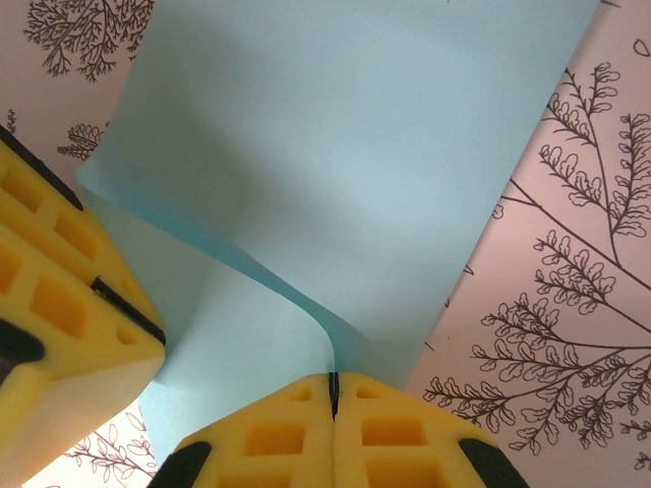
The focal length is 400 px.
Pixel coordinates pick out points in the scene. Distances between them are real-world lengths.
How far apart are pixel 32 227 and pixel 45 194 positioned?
0.014 meters

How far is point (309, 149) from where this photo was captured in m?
0.097

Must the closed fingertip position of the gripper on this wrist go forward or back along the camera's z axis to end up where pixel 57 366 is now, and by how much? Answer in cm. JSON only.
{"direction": "back", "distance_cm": 4.0}

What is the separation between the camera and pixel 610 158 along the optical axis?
86mm

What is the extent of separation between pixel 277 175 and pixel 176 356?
51 millimetres

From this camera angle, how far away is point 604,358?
8.5cm

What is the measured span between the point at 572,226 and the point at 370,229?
0.044 meters

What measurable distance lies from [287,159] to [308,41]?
0.097ft

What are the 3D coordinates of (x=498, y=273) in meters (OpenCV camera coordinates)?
(0.038, 0.007, 0.089)

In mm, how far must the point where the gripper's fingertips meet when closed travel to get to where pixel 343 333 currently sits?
14

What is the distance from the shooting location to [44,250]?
0.069 m

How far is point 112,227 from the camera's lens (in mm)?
102

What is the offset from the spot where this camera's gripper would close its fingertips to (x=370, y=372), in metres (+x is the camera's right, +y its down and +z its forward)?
(0.009, -0.005, 0.001)

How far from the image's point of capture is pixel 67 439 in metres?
0.068

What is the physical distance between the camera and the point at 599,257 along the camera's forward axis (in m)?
0.086

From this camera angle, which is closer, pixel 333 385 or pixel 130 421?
pixel 333 385

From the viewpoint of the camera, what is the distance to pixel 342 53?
9.6cm

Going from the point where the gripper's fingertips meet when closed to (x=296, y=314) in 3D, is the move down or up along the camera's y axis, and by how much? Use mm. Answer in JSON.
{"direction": "up", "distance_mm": 19}

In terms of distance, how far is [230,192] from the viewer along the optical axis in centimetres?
10.1

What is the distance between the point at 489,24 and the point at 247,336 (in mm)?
92

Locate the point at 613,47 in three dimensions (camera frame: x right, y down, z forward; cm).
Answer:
(6.2, -4.3, 8.6)

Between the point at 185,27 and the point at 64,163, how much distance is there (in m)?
0.050

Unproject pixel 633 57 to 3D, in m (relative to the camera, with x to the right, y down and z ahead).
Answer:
(0.066, -0.040, 0.085)

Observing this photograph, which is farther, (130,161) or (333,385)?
(130,161)
